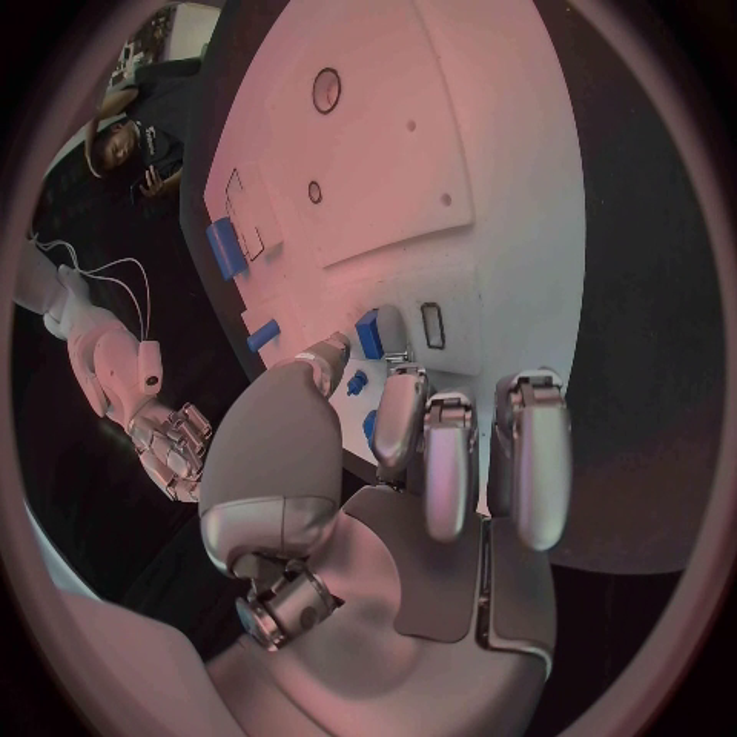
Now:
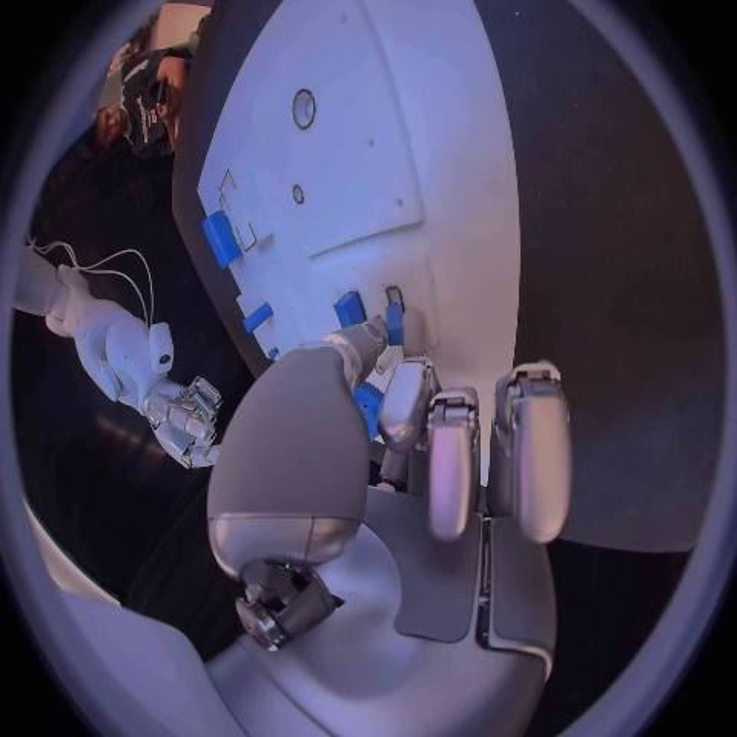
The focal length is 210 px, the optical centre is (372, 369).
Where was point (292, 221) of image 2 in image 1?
[306, 225]
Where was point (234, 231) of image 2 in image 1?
[240, 238]
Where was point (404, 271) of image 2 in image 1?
[445, 285]
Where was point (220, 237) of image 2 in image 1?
[224, 244]
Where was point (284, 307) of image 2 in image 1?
[293, 325]
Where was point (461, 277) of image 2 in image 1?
[514, 294]
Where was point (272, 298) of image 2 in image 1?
[280, 315]
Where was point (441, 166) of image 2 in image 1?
[495, 159]
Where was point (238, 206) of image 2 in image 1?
[245, 210]
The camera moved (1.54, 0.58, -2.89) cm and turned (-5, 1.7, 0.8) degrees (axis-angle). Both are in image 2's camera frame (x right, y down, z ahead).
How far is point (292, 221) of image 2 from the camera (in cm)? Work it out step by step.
In image 1: (306, 225)
Lens distortion: too large to triangulate
Estimated depth: about 15.7 cm
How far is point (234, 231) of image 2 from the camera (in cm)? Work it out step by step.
In image 1: (240, 238)
Lens distortion: too large to triangulate
Estimated depth: about 19.8 cm
